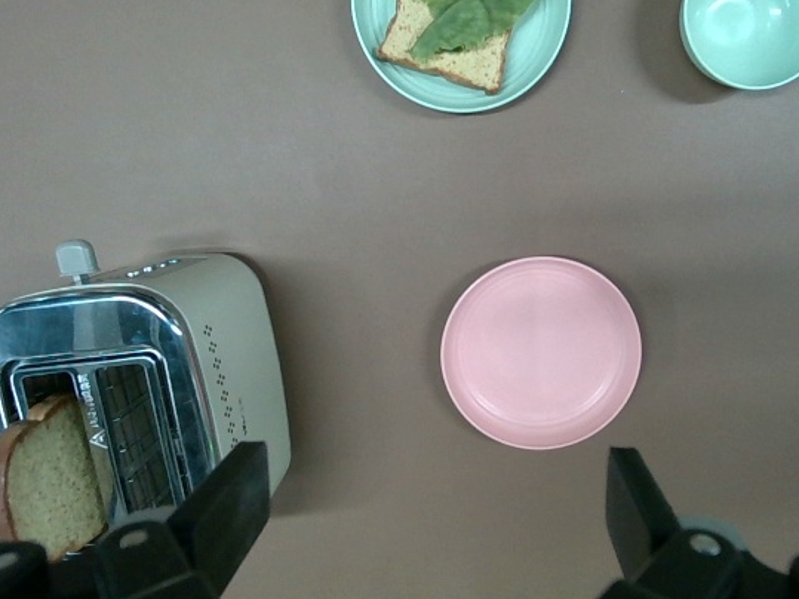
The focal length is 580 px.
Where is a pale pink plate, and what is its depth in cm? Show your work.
Position in the image: (543, 352)
Endpoints: (441, 353), (641, 353)
Apparent span = 641 - 441 = 200 px
Real span ≈ 20.1 cm
Distance = focal length · real span / apparent span = 580 · 20.1 / 200 = 58.3 cm
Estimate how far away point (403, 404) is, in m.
0.60
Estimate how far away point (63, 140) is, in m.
0.55
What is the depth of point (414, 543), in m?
0.62
